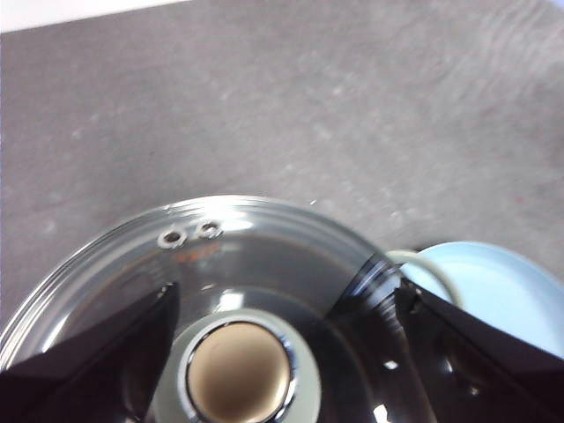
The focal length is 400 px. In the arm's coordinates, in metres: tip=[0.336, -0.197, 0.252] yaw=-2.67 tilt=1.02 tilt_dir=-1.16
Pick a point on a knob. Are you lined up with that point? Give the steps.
Knob: pixel (240, 374)
Where the gripper would land if lowered vertically: (280, 358)
Gap right in the picture ≈ -0.016 m
Gap up in the picture ≈ -0.007 m
Picture right, in the arm's axes = (cos(yaw), sin(yaw)) = (cos(-2.67), sin(-2.67)) = (-0.891, -0.454)
Picture up, in the arm's axes = (-sin(yaw), cos(yaw)) = (0.454, -0.891)
Move = gap right × picture right + gap up × picture up = -0.016 × (-0.891, -0.454) + (-0.007) × (0.454, -0.891) = (0.011, 0.014) m
New position = tip + move = (0.336, -0.197) + (0.011, 0.014) = (0.347, -0.183) m
Length of the move = √(0.011² + 0.014²) = 0.018 m
Lined up (within 0.02 m)? 0.018 < 0.02, so yes
